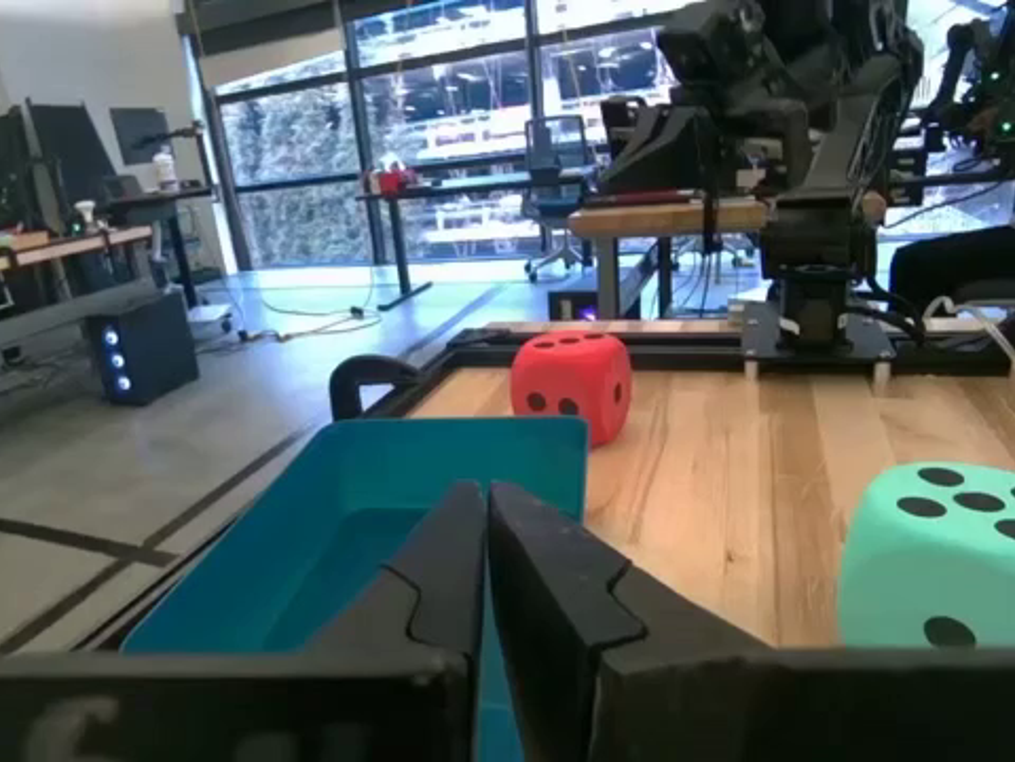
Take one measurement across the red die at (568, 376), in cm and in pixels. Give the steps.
Actual size: about 10.3 cm
Opposite edges: (516, 356), (628, 401)
Size in the image = sqrt((628 - 516)^2 + (401 - 356)^2) = 121 px
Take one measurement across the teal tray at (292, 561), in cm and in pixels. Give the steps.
Actual size: about 26.9 cm
Opposite edges: (153, 610), (573, 418)
Size in the image = sqrt((573 - 153)^2 + (610 - 418)^2) = 462 px
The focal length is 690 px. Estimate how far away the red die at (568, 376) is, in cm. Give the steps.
Depth = focal length * actual size / size in the image = 690 * 10.3 / 121 = 58.7 cm
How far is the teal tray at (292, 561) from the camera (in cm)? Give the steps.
Depth = focal length * actual size / size in the image = 690 * 26.9 / 462 = 40.2 cm
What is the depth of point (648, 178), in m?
0.483
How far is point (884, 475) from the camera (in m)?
0.313
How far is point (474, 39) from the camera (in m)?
4.374
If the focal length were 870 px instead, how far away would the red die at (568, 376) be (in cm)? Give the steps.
Depth = focal length * actual size / size in the image = 870 * 10.3 / 121 = 74.1 cm
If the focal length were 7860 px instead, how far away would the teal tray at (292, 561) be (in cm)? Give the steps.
Depth = focal length * actual size / size in the image = 7860 * 26.9 / 462 = 457.6 cm
